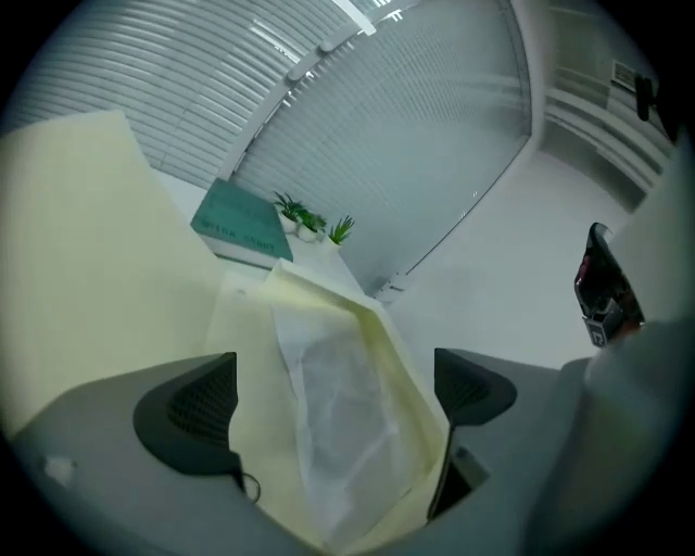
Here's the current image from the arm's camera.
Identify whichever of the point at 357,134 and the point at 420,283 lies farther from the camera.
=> The point at 420,283
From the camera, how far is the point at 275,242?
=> 279 mm
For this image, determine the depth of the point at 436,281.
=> 994 mm
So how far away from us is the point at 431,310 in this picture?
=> 975 mm
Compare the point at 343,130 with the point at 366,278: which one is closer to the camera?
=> The point at 343,130
